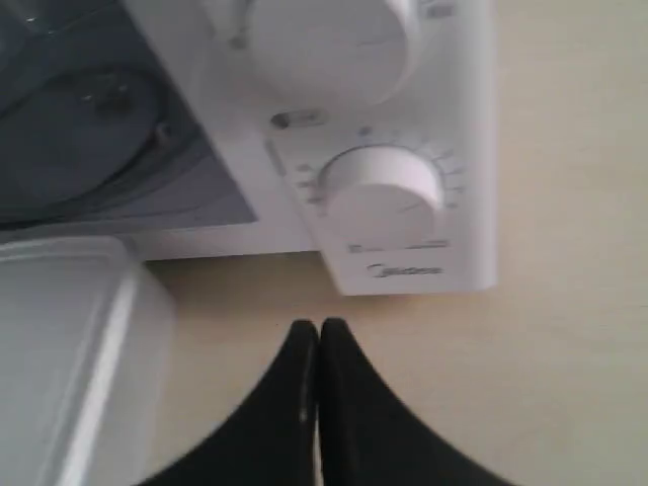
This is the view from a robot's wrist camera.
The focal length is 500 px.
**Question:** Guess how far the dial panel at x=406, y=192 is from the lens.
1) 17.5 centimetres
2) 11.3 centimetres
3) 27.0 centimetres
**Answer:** 1

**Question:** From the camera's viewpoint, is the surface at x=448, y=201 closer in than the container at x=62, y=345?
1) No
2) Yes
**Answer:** 2

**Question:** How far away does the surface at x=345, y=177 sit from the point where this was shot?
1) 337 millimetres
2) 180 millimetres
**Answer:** 2

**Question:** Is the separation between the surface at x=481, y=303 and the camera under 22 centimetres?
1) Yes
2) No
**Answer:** 2

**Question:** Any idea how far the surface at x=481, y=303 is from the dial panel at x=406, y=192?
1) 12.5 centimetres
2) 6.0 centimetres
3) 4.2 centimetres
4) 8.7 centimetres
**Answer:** 1

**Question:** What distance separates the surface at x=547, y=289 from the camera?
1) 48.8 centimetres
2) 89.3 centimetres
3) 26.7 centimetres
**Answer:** 3

